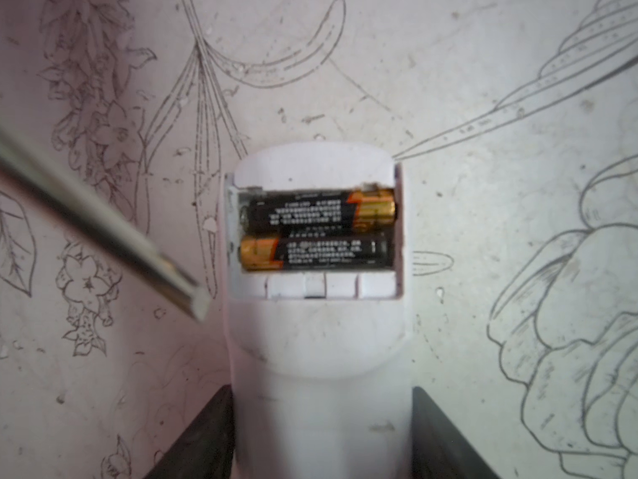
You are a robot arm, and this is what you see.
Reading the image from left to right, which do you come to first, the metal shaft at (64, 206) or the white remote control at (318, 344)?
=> the metal shaft
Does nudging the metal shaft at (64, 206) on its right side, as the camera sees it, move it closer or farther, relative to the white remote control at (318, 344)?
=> farther
